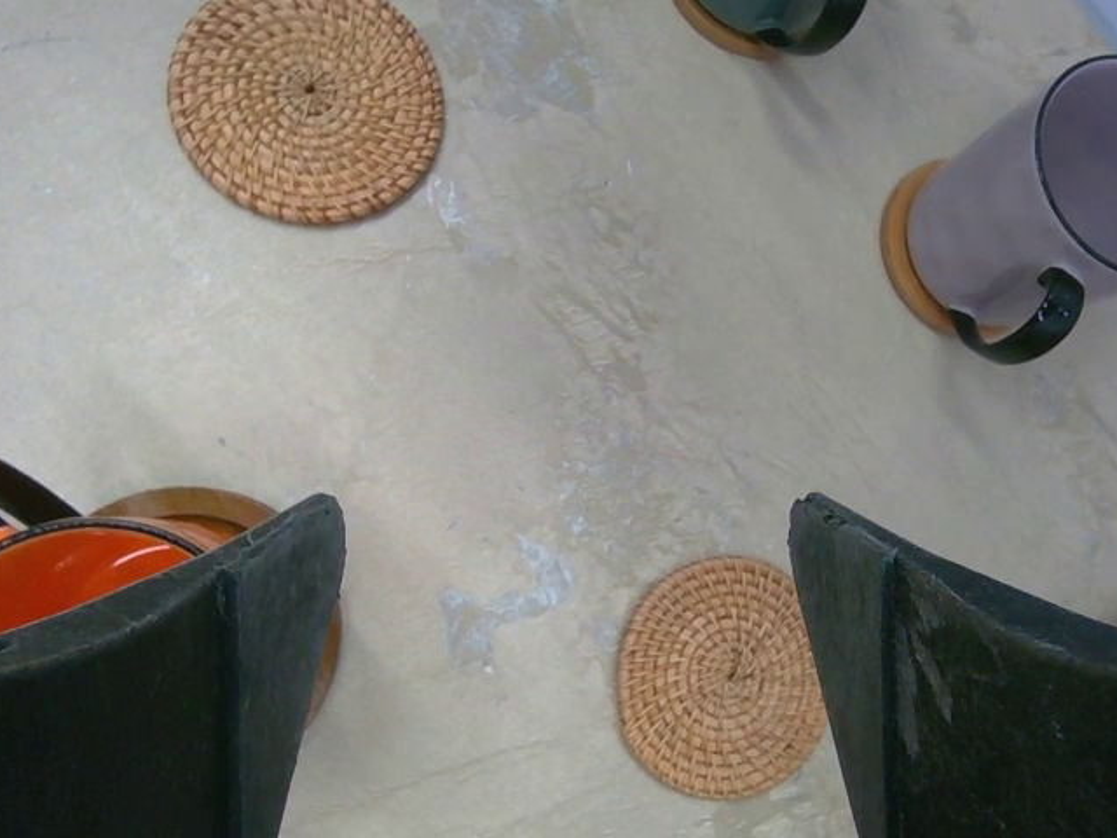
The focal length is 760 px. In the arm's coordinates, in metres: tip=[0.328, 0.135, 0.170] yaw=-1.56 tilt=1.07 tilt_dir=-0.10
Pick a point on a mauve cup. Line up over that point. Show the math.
Mauve cup: pixel (1102, 226)
Where the gripper would land: (489, 533)
Offset right in the picture ≈ 0.267 m
Offset up in the picture ≈ 0.135 m
Picture right, in the arm's axes = (cos(yaw), sin(yaw)) = (cos(-1.56), sin(-1.56)) = (0.011, -1.000)
Picture up, in the arm's axes = (-sin(yaw), cos(yaw)) = (1.000, 0.011)
Move = offset right × picture right + offset up × picture up = 0.267 × (0.011, -1.000) + 0.135 × (1.000, 0.011) = (0.138, -0.266) m
Target = tip + move = (0.328, 0.135) + (0.138, -0.266) = (0.466, -0.131) m
Length of the move = √(0.138² + (-0.266)²) = 0.300 m
Lined up before moving (within 0.02 m)? 0.300 ≥ 0.02, so no
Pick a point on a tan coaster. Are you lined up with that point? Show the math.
Tan coaster: pixel (306, 86)
Where the gripper would land: (489, 533)
Offset right in the picture ≈ -0.079 m
Offset up in the picture ≈ 0.179 m
Picture right, in the arm's axes = (cos(yaw), sin(yaw)) = (cos(-1.56), sin(-1.56)) = (0.011, -1.000)
Picture up, in the arm's axes = (-sin(yaw), cos(yaw)) = (1.000, 0.011)
Move = offset right × picture right + offset up × picture up = -0.079 × (0.011, -1.000) + 0.179 × (1.000, 0.011) = (0.178, 0.081) m
Target = tip + move = (0.328, 0.135) + (0.178, 0.081) = (0.506, 0.216) m
Length of the move = √(0.178² + 0.081²) = 0.196 m
Lined up (within 0.02 m)? 0.196 ≥ 0.02, so no
